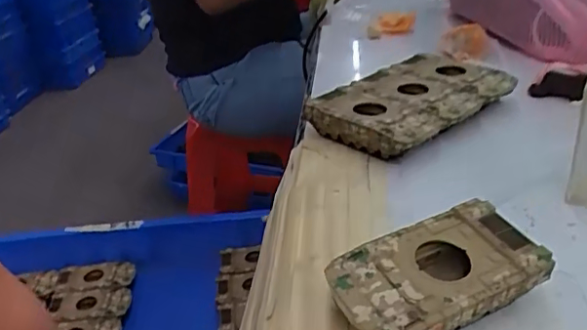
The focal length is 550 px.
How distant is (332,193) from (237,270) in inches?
15.39

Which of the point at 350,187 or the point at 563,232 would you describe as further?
the point at 350,187

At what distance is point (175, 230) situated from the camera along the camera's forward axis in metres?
0.72

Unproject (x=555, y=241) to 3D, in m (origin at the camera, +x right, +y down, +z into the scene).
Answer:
(0.139, 0.041, 0.292)

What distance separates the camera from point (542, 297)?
0.836ft

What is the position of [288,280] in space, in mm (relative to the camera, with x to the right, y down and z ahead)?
(-3, 57, 272)

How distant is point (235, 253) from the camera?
72.4cm

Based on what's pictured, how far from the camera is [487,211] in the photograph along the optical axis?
270 mm

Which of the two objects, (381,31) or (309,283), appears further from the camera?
(381,31)

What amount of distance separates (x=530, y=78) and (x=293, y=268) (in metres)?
0.28

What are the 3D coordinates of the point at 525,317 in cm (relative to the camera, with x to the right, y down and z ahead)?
(10.4, 6.8, 24.6)

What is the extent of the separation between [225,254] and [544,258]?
0.52m

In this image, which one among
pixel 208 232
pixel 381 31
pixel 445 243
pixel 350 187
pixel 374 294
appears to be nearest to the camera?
pixel 374 294

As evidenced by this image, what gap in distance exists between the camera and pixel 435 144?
38.9 cm

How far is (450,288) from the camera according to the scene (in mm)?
234

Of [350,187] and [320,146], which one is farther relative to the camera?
[320,146]

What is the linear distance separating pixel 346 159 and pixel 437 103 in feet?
0.27

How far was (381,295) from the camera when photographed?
0.758ft

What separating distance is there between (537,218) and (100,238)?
0.58 metres

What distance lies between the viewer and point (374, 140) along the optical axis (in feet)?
1.22

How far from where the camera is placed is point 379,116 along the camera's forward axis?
0.38m

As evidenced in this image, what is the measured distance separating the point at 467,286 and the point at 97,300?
0.55 meters

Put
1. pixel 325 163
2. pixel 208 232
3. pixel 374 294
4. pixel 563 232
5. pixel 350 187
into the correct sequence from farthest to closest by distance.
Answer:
pixel 208 232
pixel 325 163
pixel 350 187
pixel 563 232
pixel 374 294
